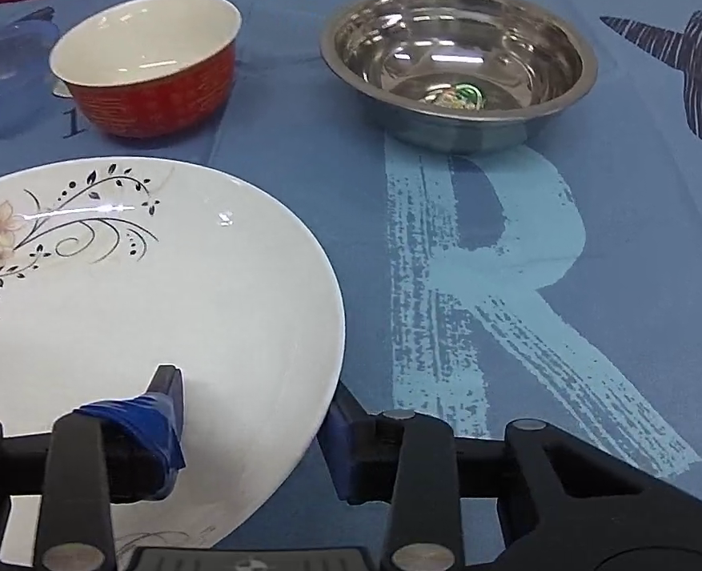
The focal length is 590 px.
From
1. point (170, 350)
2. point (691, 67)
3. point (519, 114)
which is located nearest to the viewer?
point (170, 350)

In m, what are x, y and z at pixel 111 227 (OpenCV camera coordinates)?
(-0.081, -0.020, 0.192)

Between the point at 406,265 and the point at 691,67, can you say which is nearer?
the point at 406,265

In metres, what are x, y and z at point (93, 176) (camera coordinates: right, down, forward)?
(-0.090, -0.038, 0.195)

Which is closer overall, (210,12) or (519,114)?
(519,114)

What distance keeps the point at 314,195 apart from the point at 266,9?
22.1 centimetres

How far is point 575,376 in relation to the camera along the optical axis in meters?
0.220

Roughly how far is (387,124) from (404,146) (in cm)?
2.5

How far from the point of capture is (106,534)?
6.0cm

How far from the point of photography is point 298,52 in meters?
0.375

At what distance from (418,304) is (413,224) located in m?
0.045

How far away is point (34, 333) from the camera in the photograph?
171mm

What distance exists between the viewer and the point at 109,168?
19.4 cm

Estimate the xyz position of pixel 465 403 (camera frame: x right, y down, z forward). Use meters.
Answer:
(0.043, 0.043, 0.215)

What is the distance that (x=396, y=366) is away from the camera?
226 mm

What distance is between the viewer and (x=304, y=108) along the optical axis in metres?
0.333

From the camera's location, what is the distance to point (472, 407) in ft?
0.701

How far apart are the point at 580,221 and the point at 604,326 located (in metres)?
0.060

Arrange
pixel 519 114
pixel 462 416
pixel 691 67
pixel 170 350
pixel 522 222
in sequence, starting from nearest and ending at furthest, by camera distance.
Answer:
pixel 170 350 < pixel 462 416 < pixel 519 114 < pixel 522 222 < pixel 691 67

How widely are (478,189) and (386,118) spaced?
5.7 centimetres

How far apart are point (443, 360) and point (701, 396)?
0.365 feet

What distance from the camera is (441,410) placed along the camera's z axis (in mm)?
214

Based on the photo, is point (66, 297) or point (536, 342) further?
point (536, 342)
